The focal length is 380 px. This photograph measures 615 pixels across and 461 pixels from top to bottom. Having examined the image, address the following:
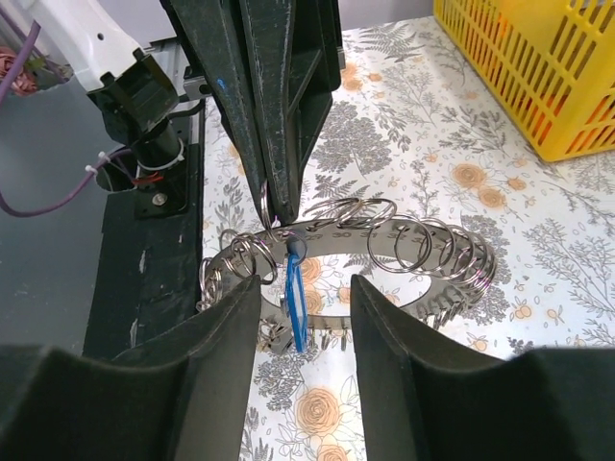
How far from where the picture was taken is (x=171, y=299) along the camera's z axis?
415 mm

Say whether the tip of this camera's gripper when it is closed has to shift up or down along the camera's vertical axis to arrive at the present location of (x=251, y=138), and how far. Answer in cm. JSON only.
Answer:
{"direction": "up", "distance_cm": 5.2}

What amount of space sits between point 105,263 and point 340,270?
0.919ft

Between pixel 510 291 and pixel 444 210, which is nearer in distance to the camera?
pixel 510 291

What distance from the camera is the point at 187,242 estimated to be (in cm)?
45.7

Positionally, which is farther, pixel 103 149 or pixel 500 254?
pixel 103 149

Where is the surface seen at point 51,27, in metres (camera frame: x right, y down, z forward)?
(-0.248, -0.201, 0.361)

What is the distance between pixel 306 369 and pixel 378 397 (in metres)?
0.291

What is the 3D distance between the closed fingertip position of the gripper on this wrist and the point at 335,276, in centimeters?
26.3

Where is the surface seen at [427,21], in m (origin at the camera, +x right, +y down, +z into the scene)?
(0.212, -0.380, 0.666)

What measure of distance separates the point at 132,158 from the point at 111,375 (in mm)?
556

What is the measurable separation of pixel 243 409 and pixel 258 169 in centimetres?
7.7

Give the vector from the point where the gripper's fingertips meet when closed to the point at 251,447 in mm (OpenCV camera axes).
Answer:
(-48, 166, 178)

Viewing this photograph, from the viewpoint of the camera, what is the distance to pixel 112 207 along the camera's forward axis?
49.7cm

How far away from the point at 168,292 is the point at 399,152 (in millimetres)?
336

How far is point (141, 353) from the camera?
0.233 feet

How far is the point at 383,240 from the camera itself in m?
0.148

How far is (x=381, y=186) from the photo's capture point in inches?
18.54

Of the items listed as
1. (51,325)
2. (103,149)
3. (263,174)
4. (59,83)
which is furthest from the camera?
(59,83)

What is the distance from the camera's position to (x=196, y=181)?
509 mm

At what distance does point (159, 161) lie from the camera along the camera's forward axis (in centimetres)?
49.5

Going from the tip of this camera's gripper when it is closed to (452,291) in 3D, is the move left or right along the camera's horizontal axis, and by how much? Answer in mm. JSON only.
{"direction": "right", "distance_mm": 64}

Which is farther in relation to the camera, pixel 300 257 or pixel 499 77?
pixel 499 77

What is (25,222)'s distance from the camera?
50.1 cm

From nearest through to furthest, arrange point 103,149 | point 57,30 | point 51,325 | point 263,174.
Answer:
point 263,174
point 57,30
point 51,325
point 103,149

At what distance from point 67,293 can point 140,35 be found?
1.672 feet

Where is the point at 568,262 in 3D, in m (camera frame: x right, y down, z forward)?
(0.272, 0.029, 0.390)
